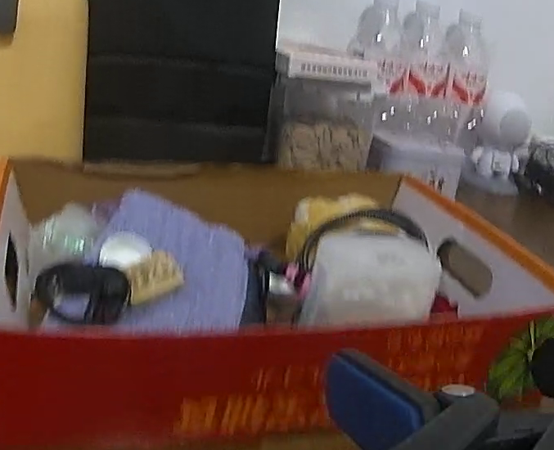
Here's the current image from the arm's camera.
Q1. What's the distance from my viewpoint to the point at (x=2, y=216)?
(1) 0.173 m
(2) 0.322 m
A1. 2

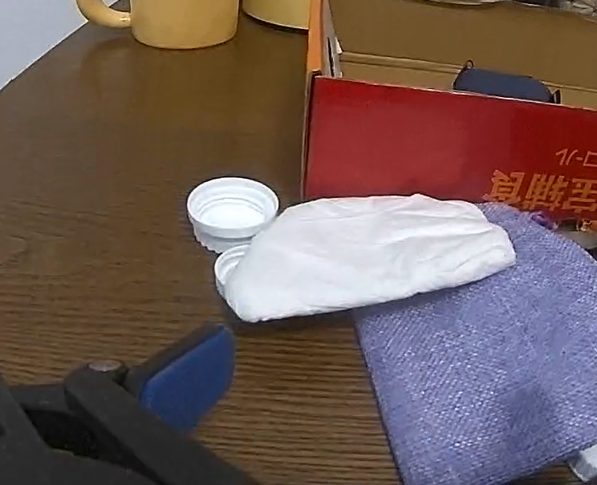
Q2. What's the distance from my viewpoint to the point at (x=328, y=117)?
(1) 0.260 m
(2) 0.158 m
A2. 1

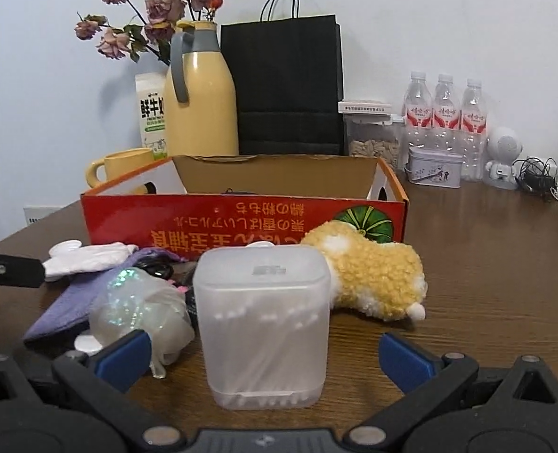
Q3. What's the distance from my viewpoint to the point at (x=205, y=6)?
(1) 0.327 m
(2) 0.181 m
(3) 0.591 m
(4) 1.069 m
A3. 3

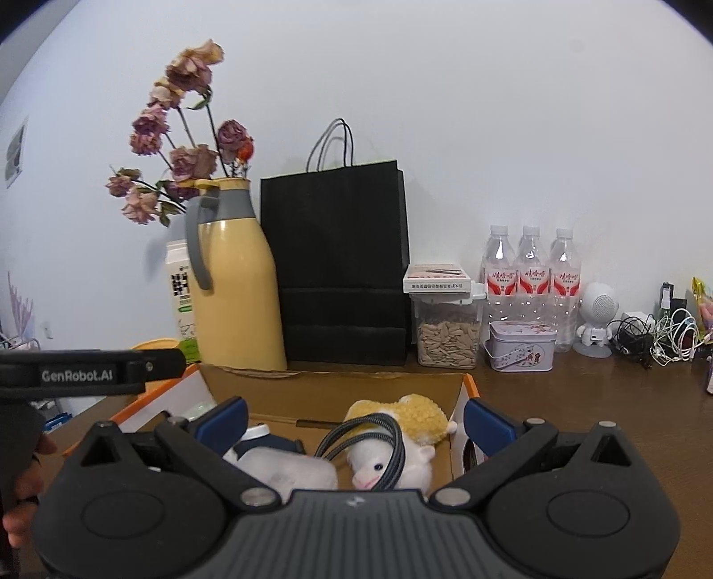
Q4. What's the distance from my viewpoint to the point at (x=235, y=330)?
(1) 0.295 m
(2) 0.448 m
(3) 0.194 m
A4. 2

